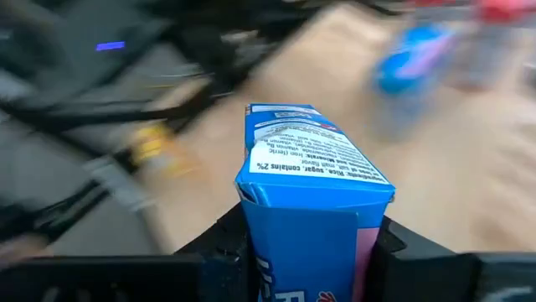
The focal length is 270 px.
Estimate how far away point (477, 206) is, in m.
0.32
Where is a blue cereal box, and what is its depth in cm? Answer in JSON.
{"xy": [316, 194], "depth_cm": 6.5}
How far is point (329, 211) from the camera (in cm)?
6.5
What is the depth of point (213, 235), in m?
0.07
